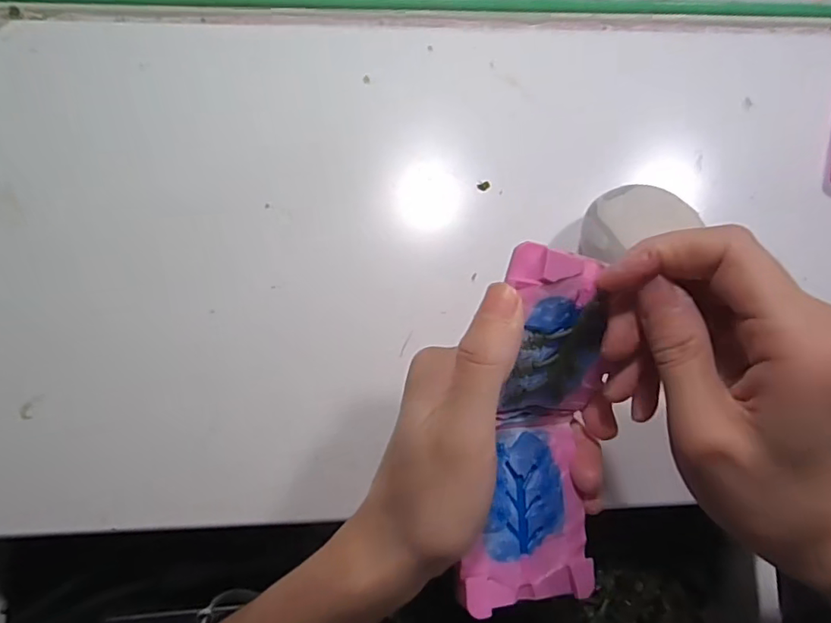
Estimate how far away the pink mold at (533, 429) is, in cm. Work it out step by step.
Endpoints: (540, 244), (523, 602)
Actual size: about 13.5 cm
Apparent size = sqrt((540 - 523)^2 + (602 - 244)^2) = 358 px
Focal length: about 550 px
Distance from the camera = focal length * actual size / apparent size = 550 * 13.5 / 358 = 20.7 cm
